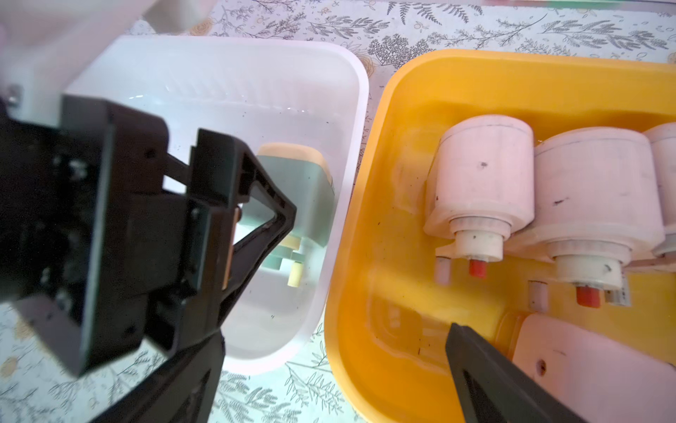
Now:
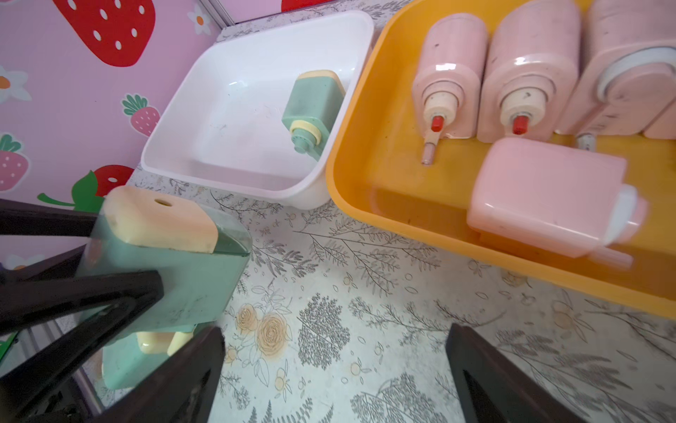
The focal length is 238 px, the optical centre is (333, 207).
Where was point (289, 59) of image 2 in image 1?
[231, 80]
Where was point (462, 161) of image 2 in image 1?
hidden
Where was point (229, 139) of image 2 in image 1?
hidden
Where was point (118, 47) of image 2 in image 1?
out of view
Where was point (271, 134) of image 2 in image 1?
hidden
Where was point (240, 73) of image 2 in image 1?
[151, 82]
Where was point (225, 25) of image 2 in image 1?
out of view
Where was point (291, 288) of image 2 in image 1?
out of view
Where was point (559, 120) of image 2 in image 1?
hidden
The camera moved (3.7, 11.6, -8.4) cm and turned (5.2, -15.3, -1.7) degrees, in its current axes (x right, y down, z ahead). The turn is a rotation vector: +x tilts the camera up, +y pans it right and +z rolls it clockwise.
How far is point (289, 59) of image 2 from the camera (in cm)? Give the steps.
In image 1: (231, 80)
Lens distortion: small, but non-square pixels can throw off triangulation
Depth by eye ≈ 39.4 cm
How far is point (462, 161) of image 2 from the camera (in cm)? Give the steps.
In image 1: hidden, so can't triangulate
Depth by eye ≈ 24.2 cm
